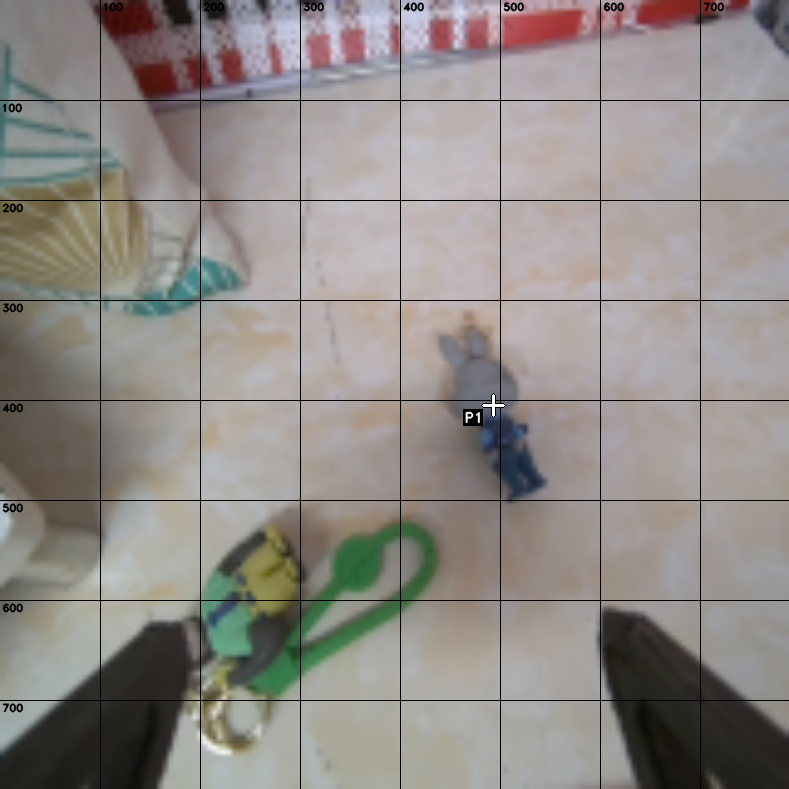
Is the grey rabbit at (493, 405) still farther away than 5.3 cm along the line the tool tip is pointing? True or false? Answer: true
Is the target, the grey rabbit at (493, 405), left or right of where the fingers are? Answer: right
